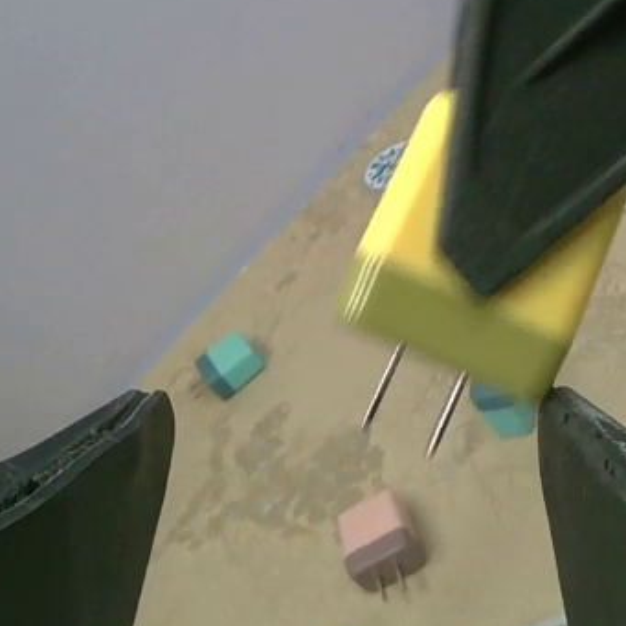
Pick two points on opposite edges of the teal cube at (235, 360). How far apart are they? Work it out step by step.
Real size ~ 4.9 cm
Edges: (205, 383), (254, 347)
Size in pixels = sqrt((254 - 205)**2 + (383 - 347)**2) = 61 px
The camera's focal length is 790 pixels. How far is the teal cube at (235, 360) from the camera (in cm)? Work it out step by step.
Depth = focal length * real size / size in pixels = 790 * 4.9 / 61 = 63.5 cm
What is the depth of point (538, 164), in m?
0.127
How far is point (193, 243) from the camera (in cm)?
74.8
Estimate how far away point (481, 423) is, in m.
0.515
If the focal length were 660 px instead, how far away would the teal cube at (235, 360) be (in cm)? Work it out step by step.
Depth = focal length * real size / size in pixels = 660 * 4.9 / 61 = 53.0 cm
